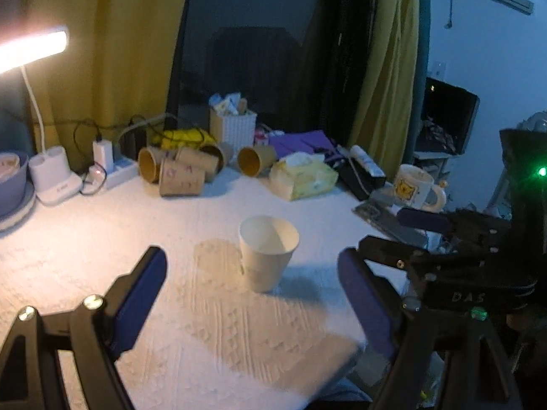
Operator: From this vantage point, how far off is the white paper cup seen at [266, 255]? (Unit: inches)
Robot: about 10.5 in
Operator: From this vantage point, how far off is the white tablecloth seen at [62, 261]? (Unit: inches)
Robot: about 11.2 in
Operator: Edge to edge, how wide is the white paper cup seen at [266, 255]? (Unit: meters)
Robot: about 0.058 m
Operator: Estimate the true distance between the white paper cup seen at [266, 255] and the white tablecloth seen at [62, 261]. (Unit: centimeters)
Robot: about 28.8 cm
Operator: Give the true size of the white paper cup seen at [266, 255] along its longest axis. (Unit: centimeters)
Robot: about 10.0 cm
